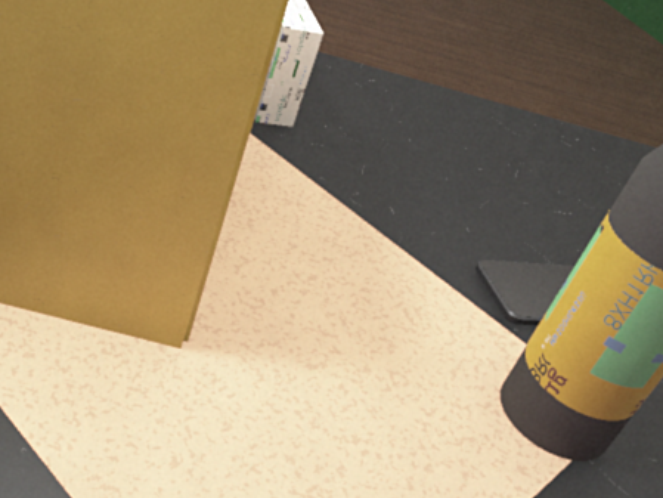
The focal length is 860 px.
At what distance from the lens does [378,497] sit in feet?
1.639

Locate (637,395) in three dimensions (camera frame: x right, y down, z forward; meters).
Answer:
(0.181, 0.087, 0.545)

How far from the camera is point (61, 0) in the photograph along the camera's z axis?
0.406 meters

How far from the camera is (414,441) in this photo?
544 millimetres

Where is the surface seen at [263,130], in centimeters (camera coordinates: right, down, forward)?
(-6.3, -10.9, 79.5)

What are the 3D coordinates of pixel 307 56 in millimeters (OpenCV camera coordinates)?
(-22, -172, 773)

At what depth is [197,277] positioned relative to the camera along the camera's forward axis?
0.506 m

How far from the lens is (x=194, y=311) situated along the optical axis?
531 millimetres

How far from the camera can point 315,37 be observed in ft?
2.503

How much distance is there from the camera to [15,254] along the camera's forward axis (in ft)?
1.631

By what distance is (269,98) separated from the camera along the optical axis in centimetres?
79.0

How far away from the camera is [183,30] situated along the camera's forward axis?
416 mm
